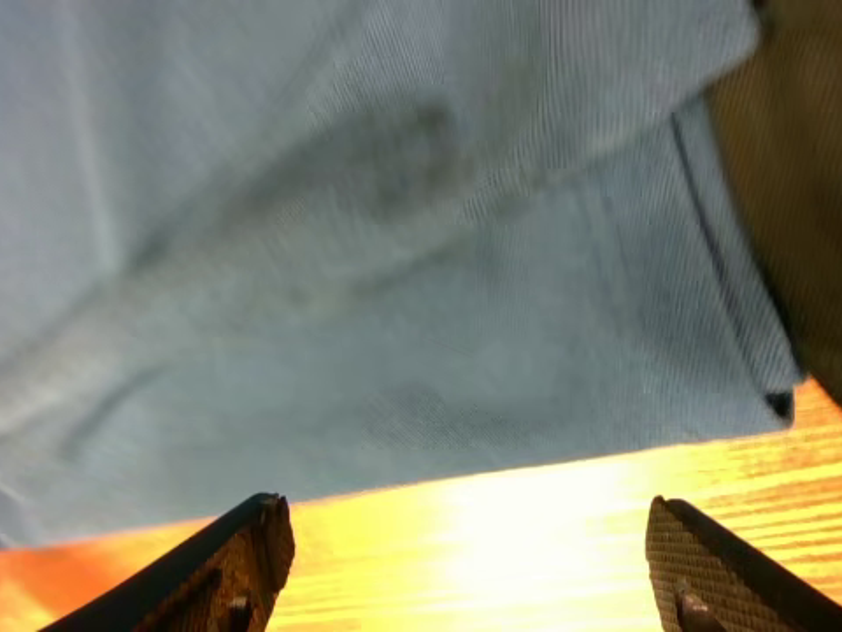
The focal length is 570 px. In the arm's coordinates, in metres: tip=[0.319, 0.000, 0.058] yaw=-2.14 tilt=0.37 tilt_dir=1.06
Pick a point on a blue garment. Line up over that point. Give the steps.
Blue garment: pixel (330, 257)
Where the gripper would land: (565, 335)
Error right in the image ≈ -0.074 m
Error up in the image ≈ 0.012 m
Image right, in the arm's axes = (cos(yaw), sin(yaw)) = (cos(-2.14), sin(-2.14)) = (-0.539, -0.842)
Image up, in the arm's axes = (-sin(yaw), cos(yaw)) = (0.842, -0.539)
Move = error right × image right + error up × image up = -0.074 × (-0.539, -0.842) + 0.012 × (0.842, -0.539) = (0.050, 0.056) m
New position = tip + move = (0.319, 0.000) + (0.050, 0.056) = (0.369, 0.056) m
Length of the move = √(0.050² + 0.056²) = 0.075 m
Lined up already (within 0.02 m)? 0.075 ≥ 0.02, so no
